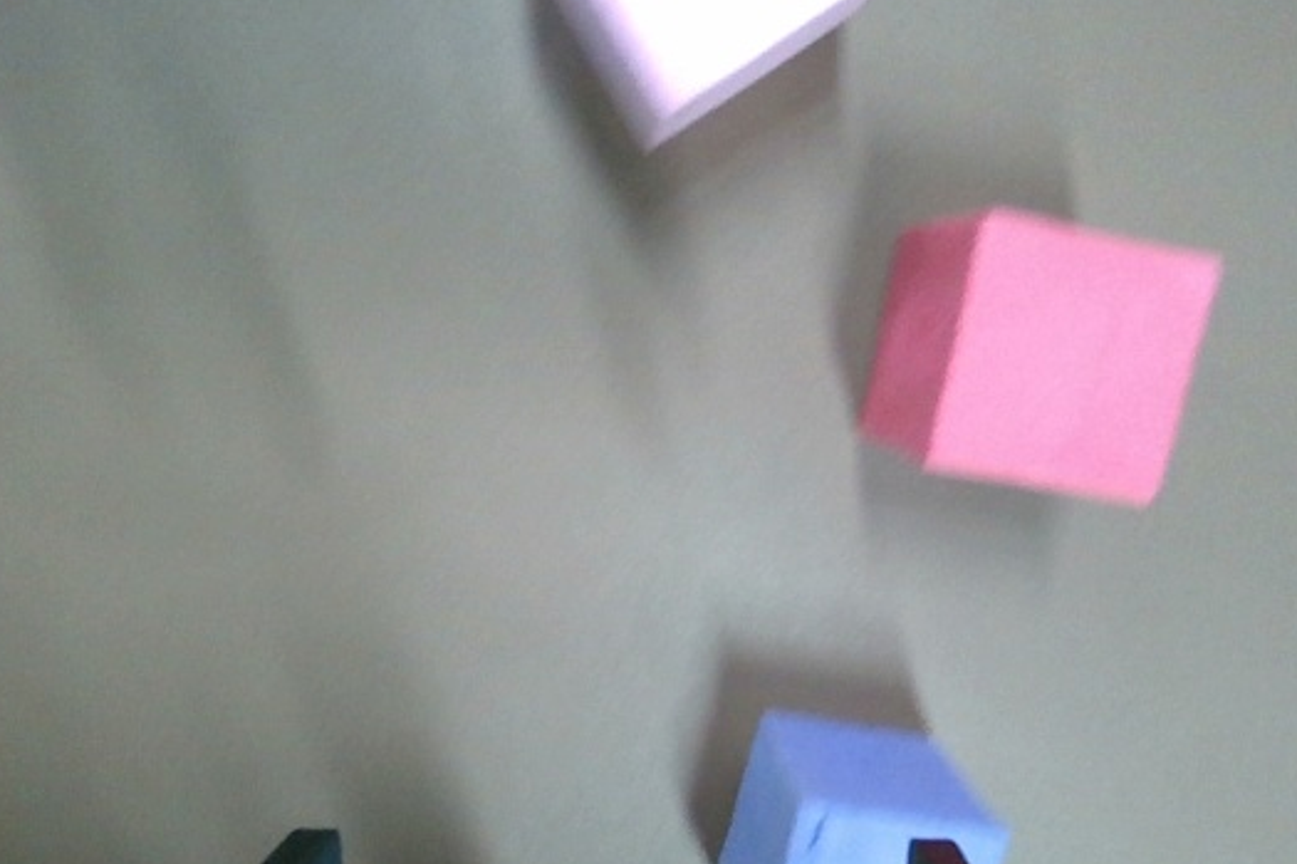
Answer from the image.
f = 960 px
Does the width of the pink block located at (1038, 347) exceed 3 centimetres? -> Yep
